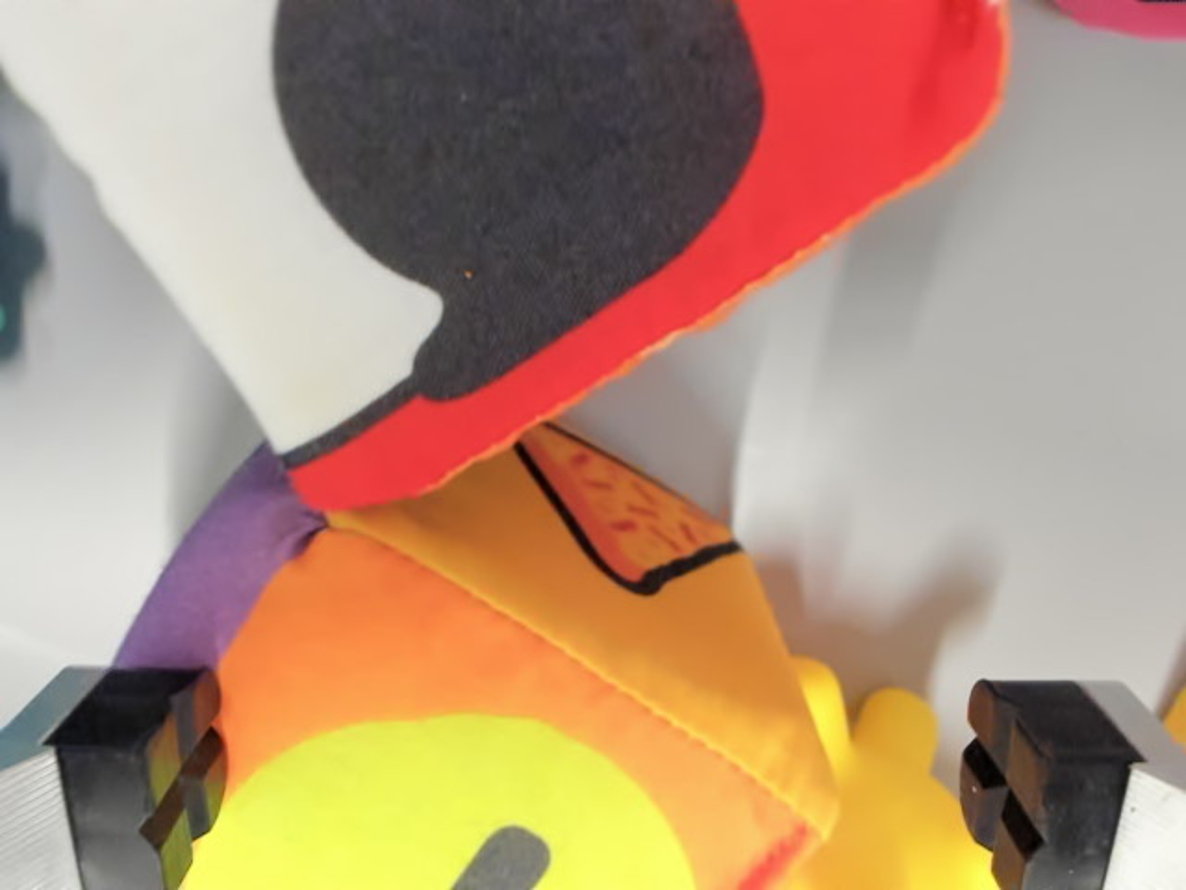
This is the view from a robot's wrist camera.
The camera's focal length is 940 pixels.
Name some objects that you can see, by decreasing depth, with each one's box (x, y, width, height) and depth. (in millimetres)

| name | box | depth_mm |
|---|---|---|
| dark teal toy | [0, 169, 44, 193] | 163 |
| yellow rubber toy | [786, 658, 211, 232] | 147 |
| orange plush fabric cube | [120, 426, 716, 464] | 106 |

